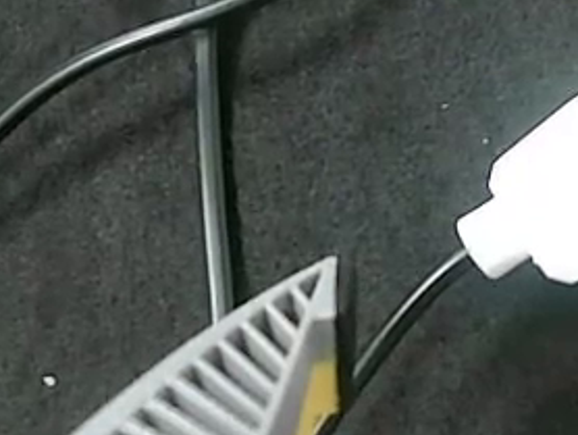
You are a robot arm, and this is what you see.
[request] Depth comparison between the point at <427, 225> and the point at <5, 433>: which is farther?
(A) the point at <427, 225>
(B) the point at <5, 433>
[reply] B
[request] Can you tell if the point at <279, 373> is closer to the camera than the point at <310, 186>?
(A) Yes
(B) No
[reply] A
[request] What's the depth of the point at <514, 273> in this frame?
(A) 14.3 cm
(B) 20.6 cm
[reply] A
[request] Please report the distance between the lens and the point at <466, 325>.
(A) 8.8 cm
(B) 14.5 cm
(C) 5.4 cm
(D) 23.8 cm
[reply] B
[request] The point at <473, 267>: less than 11 cm from camera?
(A) No
(B) Yes
[reply] A
